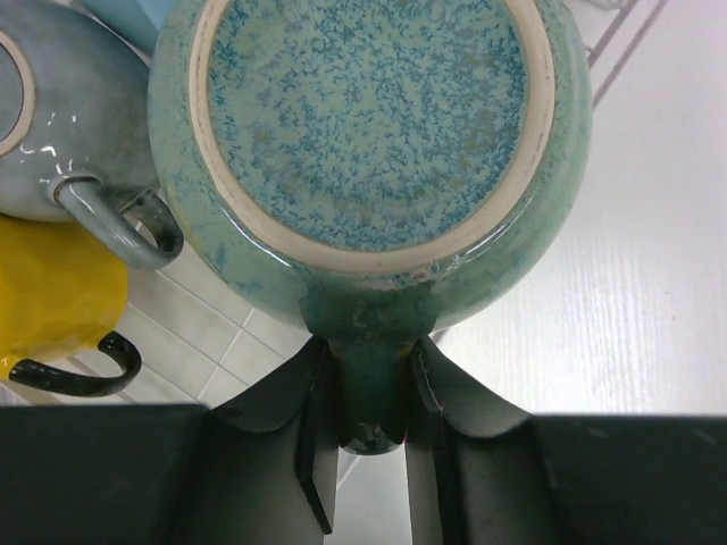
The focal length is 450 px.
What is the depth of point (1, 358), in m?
0.188
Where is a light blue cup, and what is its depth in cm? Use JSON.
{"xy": [369, 161], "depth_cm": 8.6}
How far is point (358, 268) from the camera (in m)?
0.086
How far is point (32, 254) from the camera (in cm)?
19.8
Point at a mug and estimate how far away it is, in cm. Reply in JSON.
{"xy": [76, 161], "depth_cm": 18.2}
